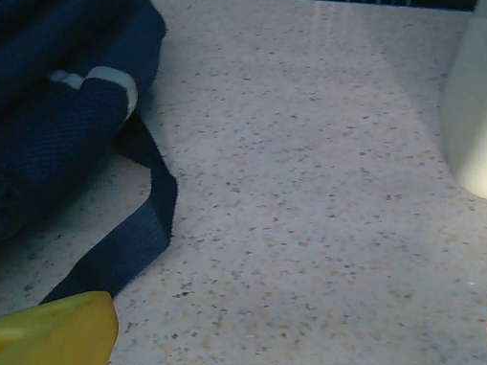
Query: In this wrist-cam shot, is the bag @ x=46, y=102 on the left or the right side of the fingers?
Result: left
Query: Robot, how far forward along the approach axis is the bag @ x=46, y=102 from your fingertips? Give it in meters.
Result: 0.115
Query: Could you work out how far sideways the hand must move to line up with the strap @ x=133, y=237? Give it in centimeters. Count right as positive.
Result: -7.9
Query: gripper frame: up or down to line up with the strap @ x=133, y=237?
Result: down
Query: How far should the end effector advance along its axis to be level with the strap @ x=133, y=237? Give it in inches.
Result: 3.0
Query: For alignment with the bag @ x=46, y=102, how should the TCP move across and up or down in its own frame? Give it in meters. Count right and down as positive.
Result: [-0.128, -0.021]
